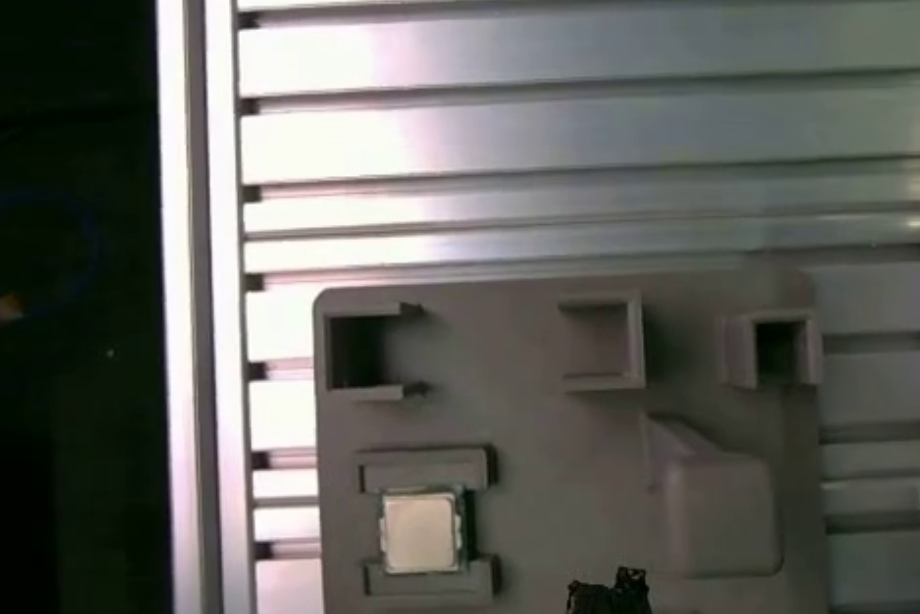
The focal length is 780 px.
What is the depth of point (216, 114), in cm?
35.1
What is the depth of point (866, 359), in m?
0.347
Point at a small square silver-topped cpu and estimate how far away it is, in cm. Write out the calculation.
Pixel: (418, 518)
Edge pixels: (381, 534), (461, 531)
Apparent size = √((461 - 381)² + (534 - 531)²) = 80 px
Physical size ≈ 3.4 cm
Depth = focal length · physical size / apparent size = 780 · 3.4 / 80 = 33.1 cm
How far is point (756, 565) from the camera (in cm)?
19.8
